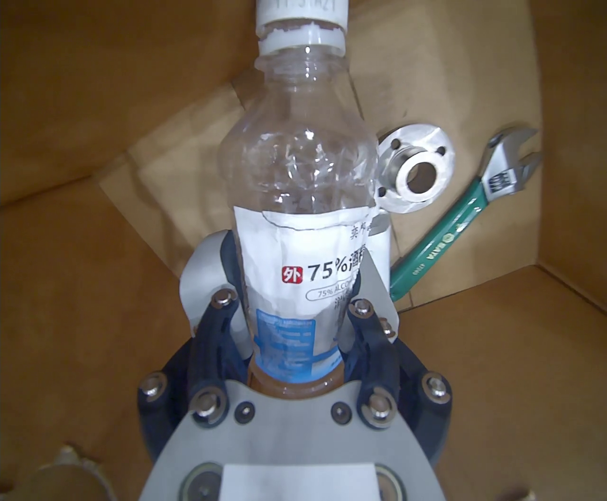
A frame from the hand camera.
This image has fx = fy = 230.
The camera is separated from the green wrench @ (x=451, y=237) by 169 mm.
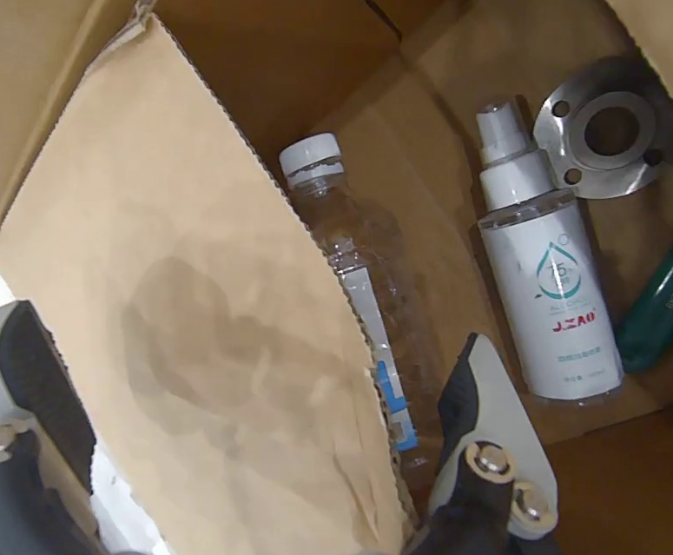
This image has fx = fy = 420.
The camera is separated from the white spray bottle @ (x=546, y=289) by 197 mm.
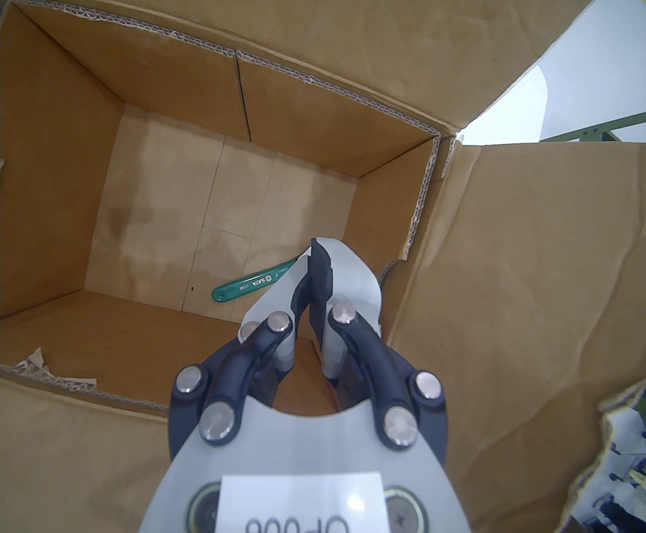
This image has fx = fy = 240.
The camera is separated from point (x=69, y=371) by 150 mm.
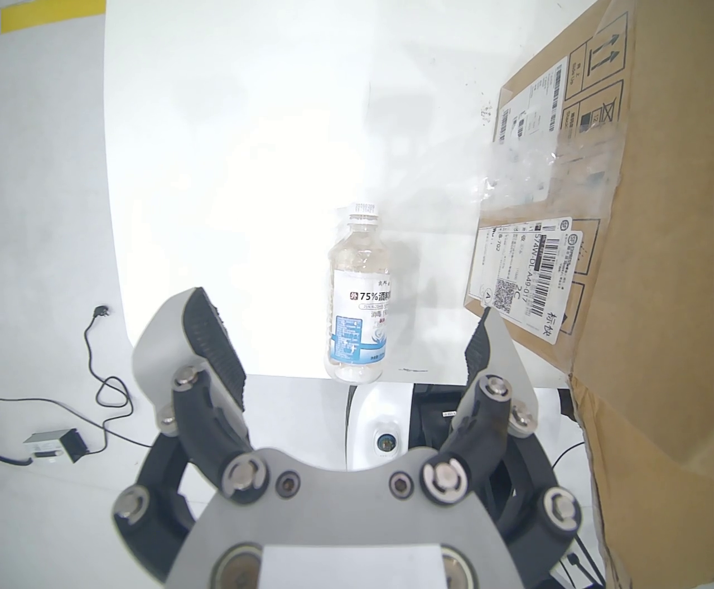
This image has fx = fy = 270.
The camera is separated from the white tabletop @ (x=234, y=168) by 278 mm.
